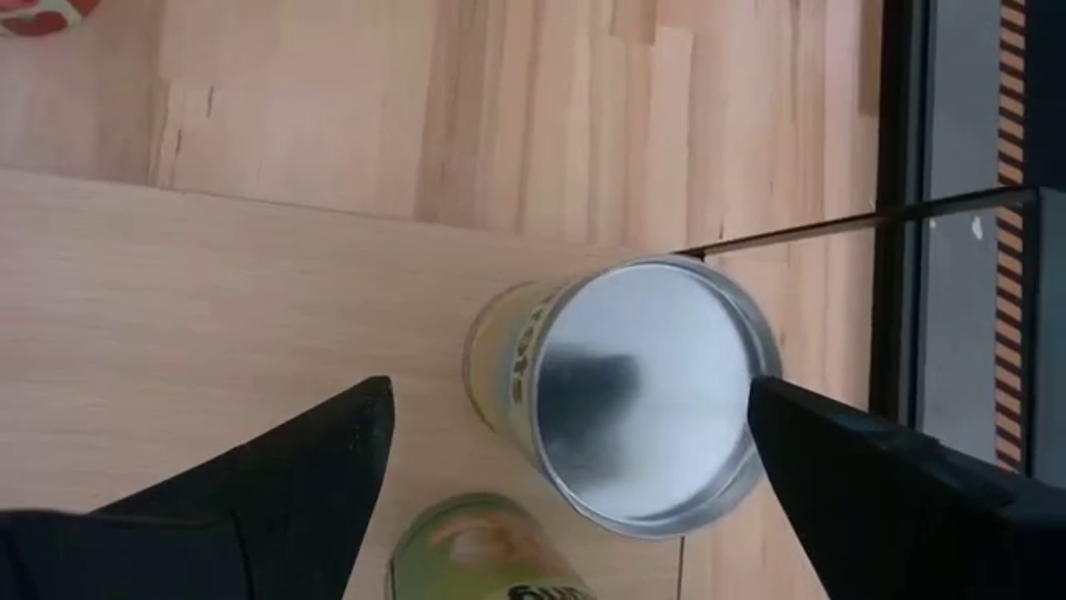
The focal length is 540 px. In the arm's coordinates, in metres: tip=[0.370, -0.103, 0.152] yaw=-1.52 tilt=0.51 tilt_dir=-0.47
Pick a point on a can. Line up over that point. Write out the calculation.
Can: at (617, 355)
Going straight down, the gripper lands at: (556, 389)
Error right in the picture ≈ 0.015 m
Error up in the picture ≈ 0.008 m
Picture right, in the arm's axes = (cos(yaw), sin(yaw)) = (cos(-1.52), sin(-1.52)) = (0.051, -0.999)
Picture up, in the arm's axes = (-sin(yaw), cos(yaw)) = (0.999, 0.051)
Move = error right * picture right + error up * picture up = 0.015 * (0.051, -0.999) + 0.008 * (0.999, 0.051) = (0.009, -0.015) m
Goal = tip + move = (0.370, -0.103) + (0.009, -0.015) = (0.379, -0.118) m
Length of the move = sqrt(0.009^2 + (-0.015)^2) = 0.017 m
Already lined up (within 0.02 m)? 0.017 < 0.02, so yes
